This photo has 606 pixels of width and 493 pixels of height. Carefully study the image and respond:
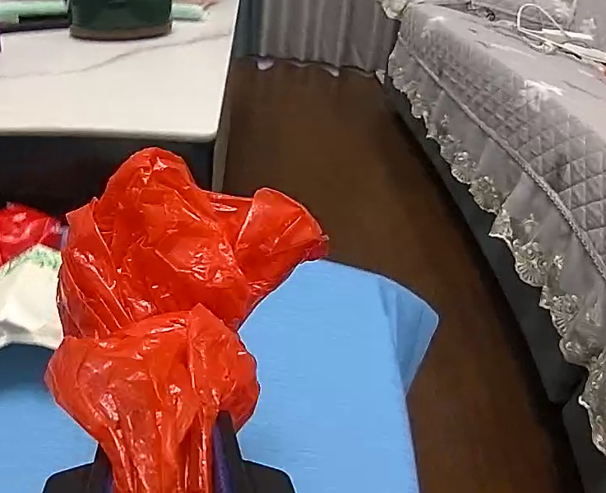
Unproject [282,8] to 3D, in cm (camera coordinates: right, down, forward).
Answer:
(-3.3, -101.6, 200.8)

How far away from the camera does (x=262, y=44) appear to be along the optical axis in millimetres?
2080

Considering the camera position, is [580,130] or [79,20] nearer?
[79,20]

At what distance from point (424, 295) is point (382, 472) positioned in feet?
2.298

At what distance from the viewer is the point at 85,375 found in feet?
0.366

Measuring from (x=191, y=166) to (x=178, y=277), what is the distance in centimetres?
24.3

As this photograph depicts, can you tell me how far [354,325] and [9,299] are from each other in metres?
0.235

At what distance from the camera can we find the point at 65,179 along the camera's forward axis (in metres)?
0.363

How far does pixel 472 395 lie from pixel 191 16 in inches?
28.83

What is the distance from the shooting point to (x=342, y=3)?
201.4 centimetres

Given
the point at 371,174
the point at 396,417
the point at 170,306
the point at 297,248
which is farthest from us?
the point at 371,174

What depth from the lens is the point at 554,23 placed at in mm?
1442

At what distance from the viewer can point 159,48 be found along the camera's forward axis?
556 millimetres

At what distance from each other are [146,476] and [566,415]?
733 millimetres

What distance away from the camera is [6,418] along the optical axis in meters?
0.244

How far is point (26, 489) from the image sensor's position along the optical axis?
8.38 inches

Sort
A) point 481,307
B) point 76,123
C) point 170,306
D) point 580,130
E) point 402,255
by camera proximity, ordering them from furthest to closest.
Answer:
point 402,255 > point 481,307 > point 580,130 > point 76,123 > point 170,306

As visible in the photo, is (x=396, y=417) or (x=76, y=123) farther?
(x=76, y=123)

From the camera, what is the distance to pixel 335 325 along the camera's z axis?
0.360m

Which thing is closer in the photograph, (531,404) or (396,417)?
(396,417)

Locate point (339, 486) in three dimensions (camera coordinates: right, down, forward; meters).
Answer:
(0.026, 0.129, 0.258)

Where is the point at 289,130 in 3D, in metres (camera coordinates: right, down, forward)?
(-0.031, -0.345, 1.493)

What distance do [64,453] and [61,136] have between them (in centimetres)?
23.3
